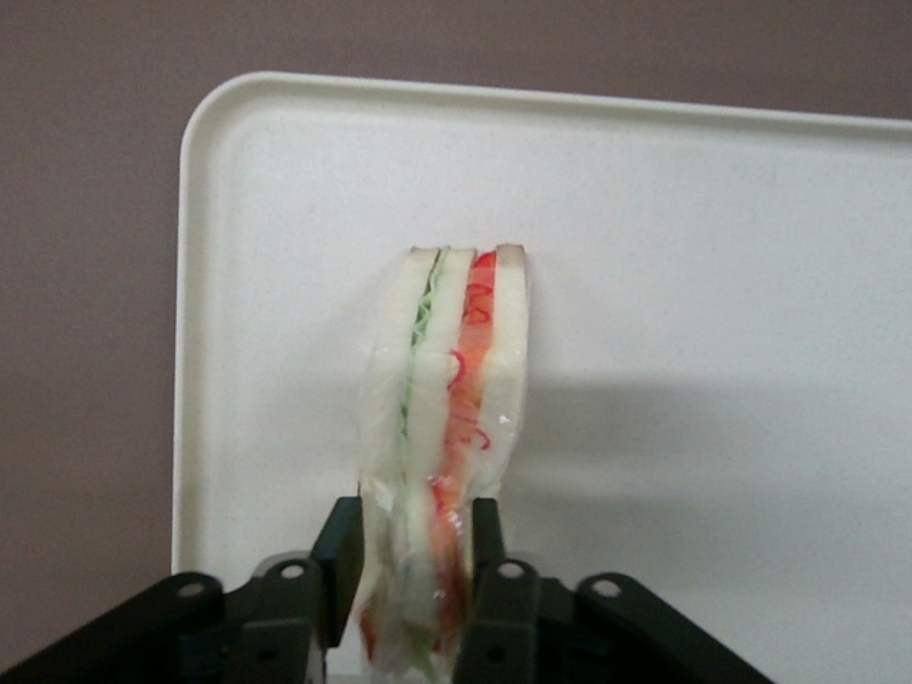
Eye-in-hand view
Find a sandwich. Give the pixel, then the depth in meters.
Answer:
(x=449, y=376), 0.157 meters
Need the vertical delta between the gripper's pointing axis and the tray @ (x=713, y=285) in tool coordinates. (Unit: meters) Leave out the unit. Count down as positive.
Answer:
-0.067
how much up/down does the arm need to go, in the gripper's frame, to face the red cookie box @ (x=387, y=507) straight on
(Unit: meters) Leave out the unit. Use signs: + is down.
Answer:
Not found
